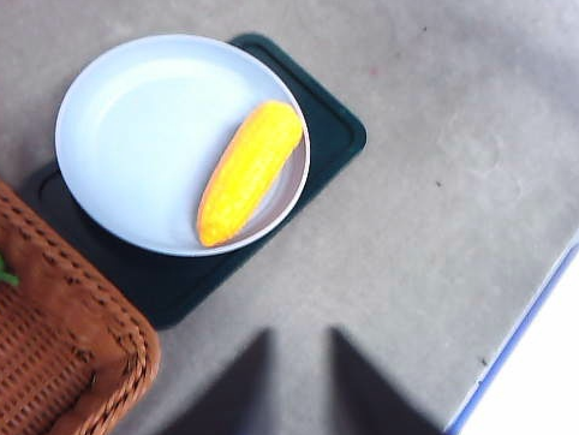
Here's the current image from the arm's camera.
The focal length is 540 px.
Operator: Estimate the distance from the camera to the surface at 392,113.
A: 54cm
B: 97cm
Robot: A
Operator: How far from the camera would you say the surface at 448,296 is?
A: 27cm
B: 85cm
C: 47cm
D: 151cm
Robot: C
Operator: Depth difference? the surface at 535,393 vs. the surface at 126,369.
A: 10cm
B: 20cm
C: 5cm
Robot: A
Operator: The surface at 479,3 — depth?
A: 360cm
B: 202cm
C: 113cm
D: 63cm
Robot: D
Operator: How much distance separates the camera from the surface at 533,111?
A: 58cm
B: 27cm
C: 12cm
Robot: A
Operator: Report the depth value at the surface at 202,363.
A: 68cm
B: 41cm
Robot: B
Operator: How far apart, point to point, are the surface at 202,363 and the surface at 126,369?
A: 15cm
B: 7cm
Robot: B
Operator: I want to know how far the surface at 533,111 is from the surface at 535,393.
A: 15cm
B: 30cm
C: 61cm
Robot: B
